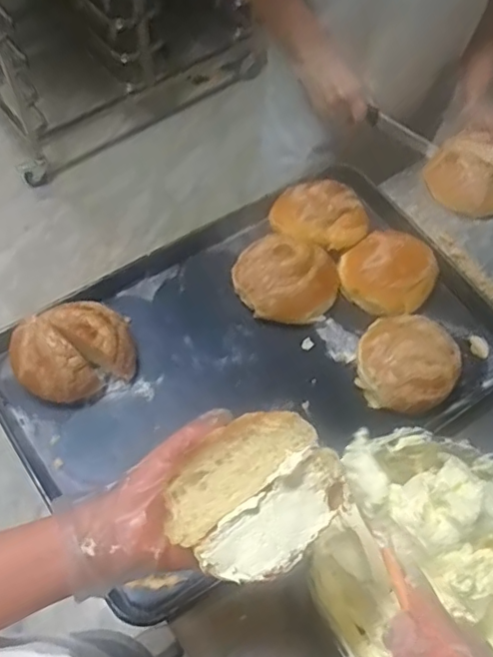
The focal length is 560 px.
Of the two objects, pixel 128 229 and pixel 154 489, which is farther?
pixel 128 229

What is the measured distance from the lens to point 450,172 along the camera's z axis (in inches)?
34.79

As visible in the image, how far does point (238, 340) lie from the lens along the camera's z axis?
0.75 metres

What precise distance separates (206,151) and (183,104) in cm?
16.9

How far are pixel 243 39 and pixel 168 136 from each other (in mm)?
416

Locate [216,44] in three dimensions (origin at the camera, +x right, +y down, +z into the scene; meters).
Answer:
(-0.106, -0.946, 2.151)

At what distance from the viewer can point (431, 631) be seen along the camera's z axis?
0.970 feet

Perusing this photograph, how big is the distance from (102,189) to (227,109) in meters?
0.54

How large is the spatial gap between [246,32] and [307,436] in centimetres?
209.4

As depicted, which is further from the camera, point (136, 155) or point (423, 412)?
point (136, 155)

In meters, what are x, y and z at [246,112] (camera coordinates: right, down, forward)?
(0.000, -0.744, 2.189)

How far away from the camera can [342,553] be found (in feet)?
1.76

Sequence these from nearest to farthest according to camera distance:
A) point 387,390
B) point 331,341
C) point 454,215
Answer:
point 387,390, point 331,341, point 454,215

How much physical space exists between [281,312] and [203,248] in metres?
0.15

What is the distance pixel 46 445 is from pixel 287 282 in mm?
359

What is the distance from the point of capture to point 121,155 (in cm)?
205.9

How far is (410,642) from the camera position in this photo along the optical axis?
29.9 cm

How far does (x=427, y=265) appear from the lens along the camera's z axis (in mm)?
775

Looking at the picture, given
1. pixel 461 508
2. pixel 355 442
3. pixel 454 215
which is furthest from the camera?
pixel 454 215

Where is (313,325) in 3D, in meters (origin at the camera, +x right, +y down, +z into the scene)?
(0.089, 0.000, 0.766)

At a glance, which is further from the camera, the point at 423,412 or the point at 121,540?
the point at 423,412

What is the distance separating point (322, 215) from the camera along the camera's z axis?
790 millimetres

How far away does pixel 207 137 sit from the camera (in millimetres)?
2157
